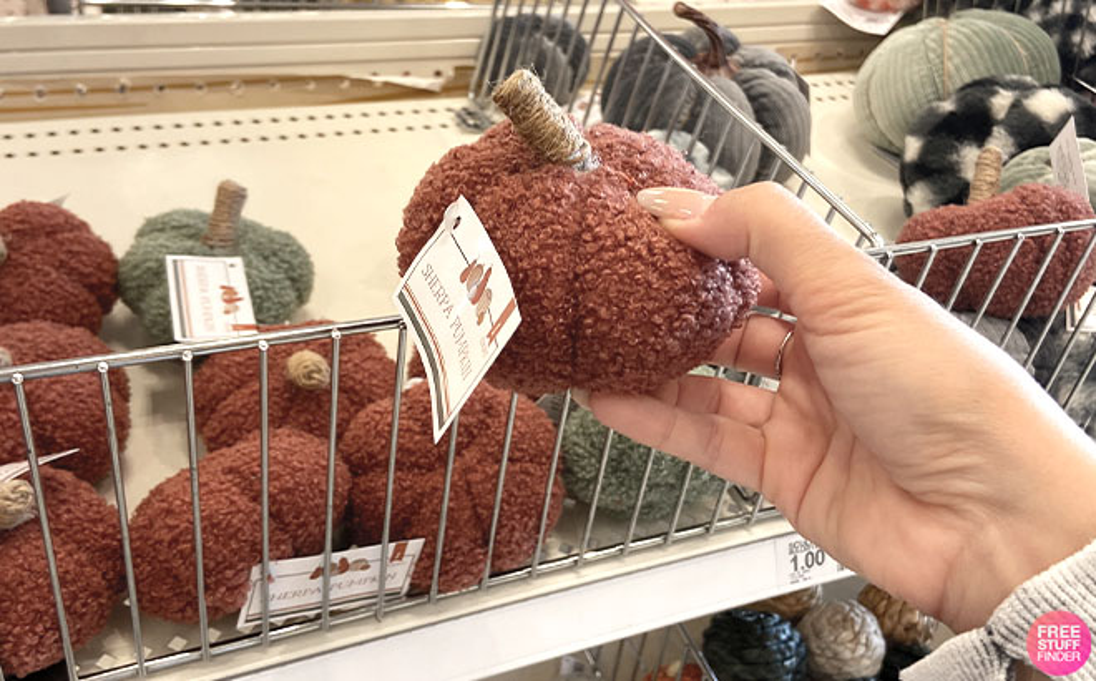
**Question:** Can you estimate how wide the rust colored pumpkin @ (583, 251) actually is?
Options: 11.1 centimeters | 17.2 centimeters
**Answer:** 11.1 centimeters

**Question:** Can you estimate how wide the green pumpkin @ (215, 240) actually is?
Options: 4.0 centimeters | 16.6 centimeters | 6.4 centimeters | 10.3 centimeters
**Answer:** 10.3 centimeters

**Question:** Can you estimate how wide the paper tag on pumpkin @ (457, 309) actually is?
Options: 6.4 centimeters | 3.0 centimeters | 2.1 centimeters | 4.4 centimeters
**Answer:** 4.4 centimeters

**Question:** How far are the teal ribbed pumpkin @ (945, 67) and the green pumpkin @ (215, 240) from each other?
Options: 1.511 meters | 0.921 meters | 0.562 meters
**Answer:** 0.562 meters

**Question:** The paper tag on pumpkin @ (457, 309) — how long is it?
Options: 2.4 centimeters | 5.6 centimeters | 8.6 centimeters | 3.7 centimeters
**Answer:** 8.6 centimeters

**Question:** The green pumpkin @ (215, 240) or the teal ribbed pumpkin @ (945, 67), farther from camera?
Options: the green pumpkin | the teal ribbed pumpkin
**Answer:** the teal ribbed pumpkin

